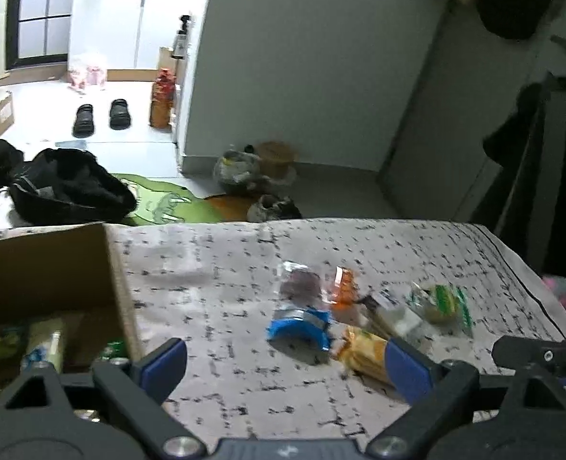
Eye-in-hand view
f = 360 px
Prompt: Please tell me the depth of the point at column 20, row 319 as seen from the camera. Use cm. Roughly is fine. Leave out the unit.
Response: 26

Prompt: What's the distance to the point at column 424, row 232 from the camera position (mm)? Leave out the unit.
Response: 525

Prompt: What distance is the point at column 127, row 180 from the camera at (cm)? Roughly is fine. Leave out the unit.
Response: 122

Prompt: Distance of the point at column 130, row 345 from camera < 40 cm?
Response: yes

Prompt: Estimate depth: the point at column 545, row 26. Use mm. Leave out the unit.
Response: 741

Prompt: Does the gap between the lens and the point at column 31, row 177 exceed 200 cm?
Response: no

